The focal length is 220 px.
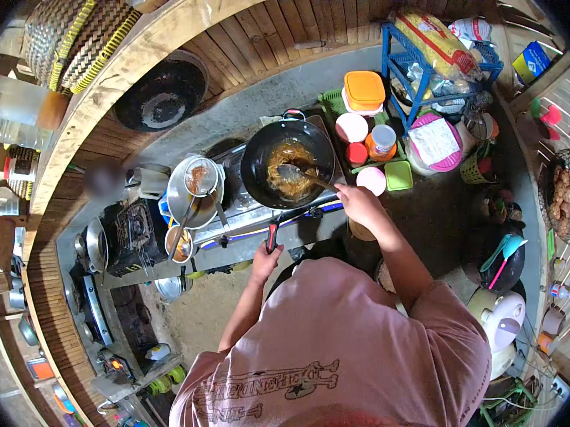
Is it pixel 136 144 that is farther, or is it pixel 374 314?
pixel 136 144

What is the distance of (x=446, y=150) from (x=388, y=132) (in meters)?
0.227

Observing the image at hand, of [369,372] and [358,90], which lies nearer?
[369,372]

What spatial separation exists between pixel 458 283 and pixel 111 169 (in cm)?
167.7

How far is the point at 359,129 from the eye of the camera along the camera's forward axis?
771 mm

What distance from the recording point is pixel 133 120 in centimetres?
50.3

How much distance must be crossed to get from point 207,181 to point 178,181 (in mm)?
162

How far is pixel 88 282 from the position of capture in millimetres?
1360

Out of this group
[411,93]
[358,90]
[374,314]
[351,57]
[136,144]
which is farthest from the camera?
[136,144]

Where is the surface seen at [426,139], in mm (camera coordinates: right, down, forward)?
(474, -252, 591)

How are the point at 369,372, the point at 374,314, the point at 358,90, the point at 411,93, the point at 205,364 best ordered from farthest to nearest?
the point at 358,90 → the point at 411,93 → the point at 205,364 → the point at 374,314 → the point at 369,372

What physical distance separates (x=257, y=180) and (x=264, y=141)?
0.480ft

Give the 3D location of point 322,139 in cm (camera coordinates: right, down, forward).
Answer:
(13.4, -26.2, 73.7)

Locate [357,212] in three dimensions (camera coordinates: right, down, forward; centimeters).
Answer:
(16.6, -0.3, 47.9)

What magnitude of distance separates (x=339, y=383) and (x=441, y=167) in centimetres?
73.0

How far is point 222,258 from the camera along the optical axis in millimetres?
999

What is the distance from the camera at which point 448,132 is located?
1.874ft

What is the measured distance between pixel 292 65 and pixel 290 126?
0.238 meters

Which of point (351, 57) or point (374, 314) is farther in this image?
point (351, 57)

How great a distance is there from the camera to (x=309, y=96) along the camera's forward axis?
2.838ft

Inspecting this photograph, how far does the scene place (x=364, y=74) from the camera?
692 mm

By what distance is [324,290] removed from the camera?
40.7 cm

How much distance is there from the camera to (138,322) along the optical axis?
2.016 m
